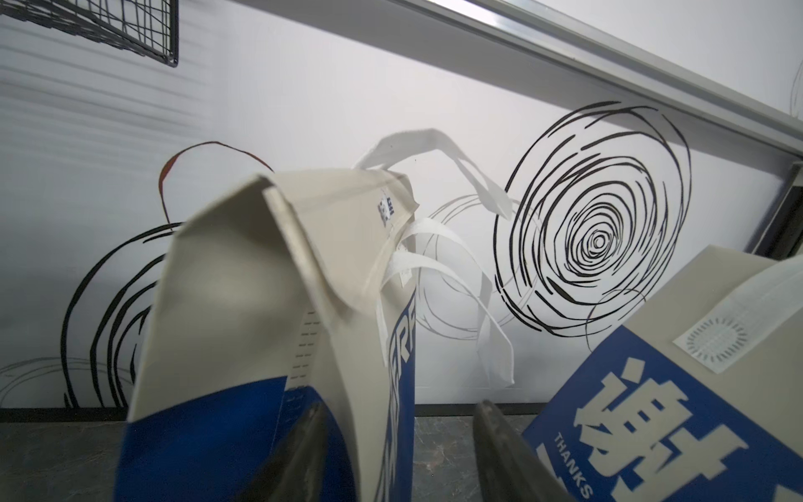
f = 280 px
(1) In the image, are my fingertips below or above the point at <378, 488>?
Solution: above
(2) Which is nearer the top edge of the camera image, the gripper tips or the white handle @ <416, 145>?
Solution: the white handle @ <416, 145>
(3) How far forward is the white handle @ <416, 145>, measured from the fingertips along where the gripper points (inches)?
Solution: 10.1
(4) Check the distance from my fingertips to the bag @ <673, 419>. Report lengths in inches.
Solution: 6.7
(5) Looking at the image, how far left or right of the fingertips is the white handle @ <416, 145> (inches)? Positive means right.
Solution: 0.8
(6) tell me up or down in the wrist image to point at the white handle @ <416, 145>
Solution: up
